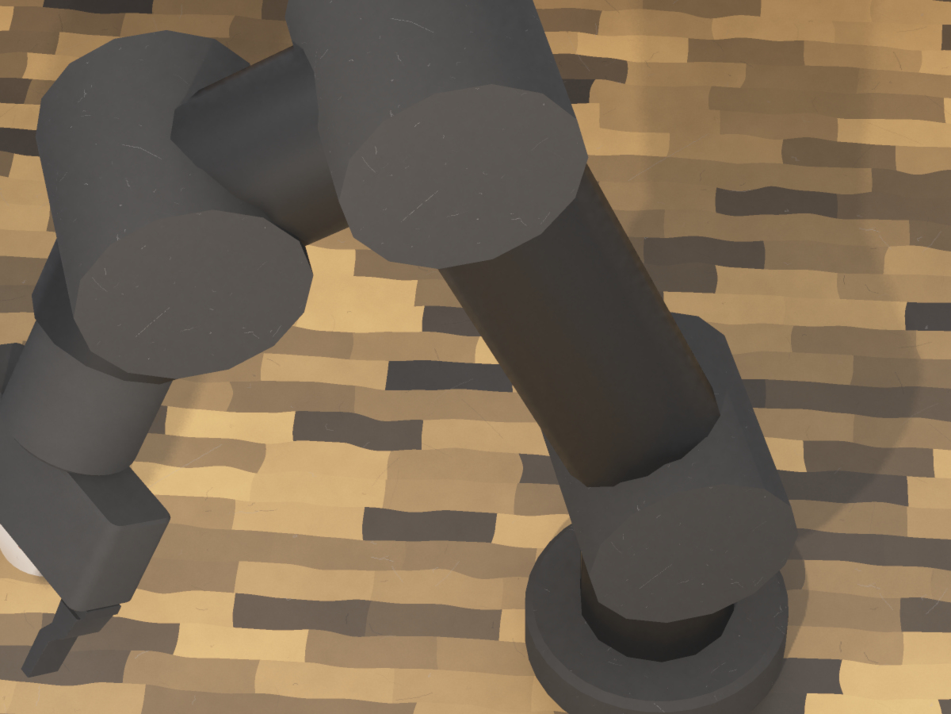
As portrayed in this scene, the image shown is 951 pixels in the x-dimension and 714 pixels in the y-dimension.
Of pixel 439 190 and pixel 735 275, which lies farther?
pixel 735 275

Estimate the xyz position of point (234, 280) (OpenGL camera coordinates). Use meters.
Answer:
(-0.104, 0.033, -1.371)

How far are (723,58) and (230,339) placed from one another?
0.65 metres

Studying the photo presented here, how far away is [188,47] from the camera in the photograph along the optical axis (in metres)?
1.41

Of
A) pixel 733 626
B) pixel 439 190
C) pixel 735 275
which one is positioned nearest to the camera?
pixel 439 190

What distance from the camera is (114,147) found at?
136.8cm

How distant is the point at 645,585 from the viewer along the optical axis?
154.5 cm

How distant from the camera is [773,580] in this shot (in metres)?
1.66

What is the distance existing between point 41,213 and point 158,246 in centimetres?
56.2

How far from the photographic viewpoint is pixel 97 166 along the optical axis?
136.6cm

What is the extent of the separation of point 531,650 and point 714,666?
0.10 meters

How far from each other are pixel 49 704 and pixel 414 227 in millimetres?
459

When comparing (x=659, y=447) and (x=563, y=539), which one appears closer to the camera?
(x=659, y=447)

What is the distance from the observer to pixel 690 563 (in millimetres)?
1540

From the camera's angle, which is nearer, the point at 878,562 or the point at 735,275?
the point at 878,562

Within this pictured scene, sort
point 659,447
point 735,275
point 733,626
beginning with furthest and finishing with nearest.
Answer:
point 735,275 → point 733,626 → point 659,447

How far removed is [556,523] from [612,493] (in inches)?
8.66

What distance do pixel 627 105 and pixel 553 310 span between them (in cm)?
55.8

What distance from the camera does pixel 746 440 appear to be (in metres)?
1.53

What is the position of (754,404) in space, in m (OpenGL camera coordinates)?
(0.157, -0.026, -1.785)

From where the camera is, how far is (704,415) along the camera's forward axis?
1516mm

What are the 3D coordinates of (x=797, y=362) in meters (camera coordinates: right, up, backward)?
(0.183, -0.003, -1.805)

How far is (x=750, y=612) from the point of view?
1647mm
